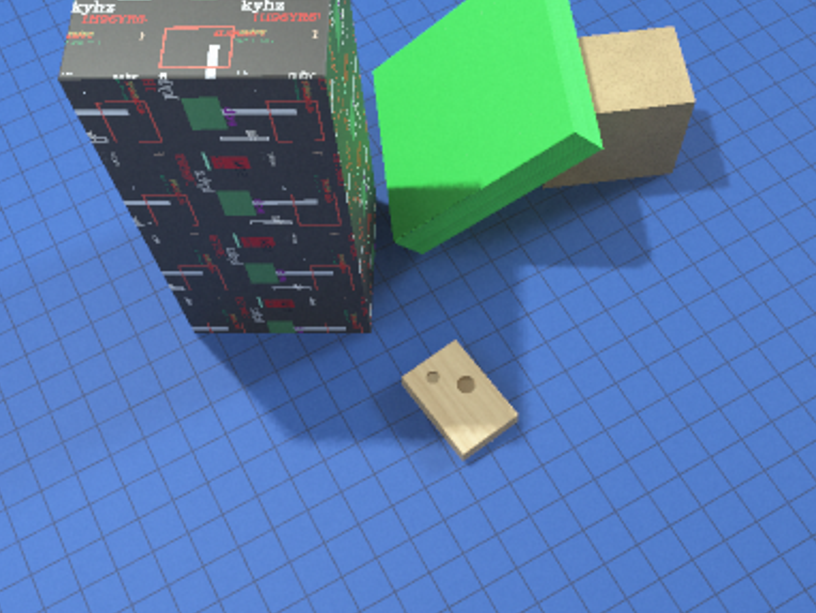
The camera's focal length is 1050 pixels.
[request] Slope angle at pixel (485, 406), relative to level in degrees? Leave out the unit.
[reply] 0
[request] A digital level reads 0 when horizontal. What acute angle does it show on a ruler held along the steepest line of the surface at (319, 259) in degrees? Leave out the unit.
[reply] 90
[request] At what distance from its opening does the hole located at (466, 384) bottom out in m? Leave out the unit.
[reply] 0.006
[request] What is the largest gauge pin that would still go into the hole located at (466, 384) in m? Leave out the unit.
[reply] 0.012
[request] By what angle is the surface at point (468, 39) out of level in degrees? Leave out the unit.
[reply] 42
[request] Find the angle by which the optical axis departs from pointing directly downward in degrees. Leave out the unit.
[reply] 26
